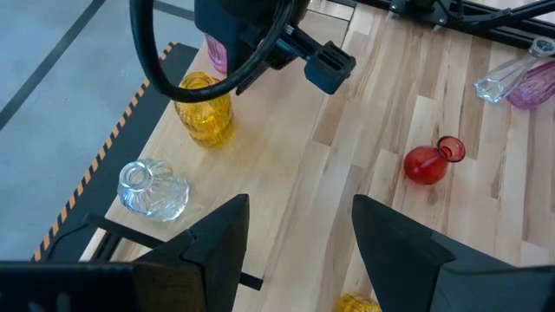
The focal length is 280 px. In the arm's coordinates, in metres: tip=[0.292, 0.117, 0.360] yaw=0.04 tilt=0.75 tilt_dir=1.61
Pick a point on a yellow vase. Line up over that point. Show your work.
Yellow vase: at (206, 116)
Spot straight below the gripper: (287, 261)
Error right in the image ≈ -0.089 m
Error up in the image ≈ 0.136 m
Image right, in the arm's axes = (cos(yaw), sin(yaw)) = (cos(0.04), sin(0.04)) = (0.999, 0.040)
Image up, in the arm's axes = (-sin(yaw), cos(yaw)) = (-0.040, 0.999)
Move = error right × image right + error up × image up = -0.089 × (0.999, 0.040) + 0.136 × (-0.040, 0.999) = (-0.094, 0.132) m
New position = tip + move = (0.292, 0.117) + (-0.094, 0.132) = (0.198, 0.249) m
Length of the move = √((-0.094)² + 0.132²) = 0.162 m
Lined up before the move (within 0.02 m)? 0.162 ≥ 0.02, so no
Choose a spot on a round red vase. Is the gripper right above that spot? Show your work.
Round red vase: at (427, 161)
Spot straight below the gripper: (287, 261)
Error right in the image ≈ 0.228 m
Error up in the image ≈ 0.148 m
Image right, in the arm's axes = (cos(yaw), sin(yaw)) = (cos(0.04), sin(0.04)) = (0.999, 0.040)
Image up, in the arm's axes = (-sin(yaw), cos(yaw)) = (-0.040, 0.999)
Move = error right × image right + error up × image up = 0.228 × (0.999, 0.040) + 0.148 × (-0.040, 0.999) = (0.222, 0.157) m
New position = tip + move = (0.292, 0.117) + (0.222, 0.157) = (0.514, 0.274) m
Length of the move = √(0.222² + 0.157²) = 0.272 m
Lined up (within 0.02 m)? 0.272 ≥ 0.02, so no
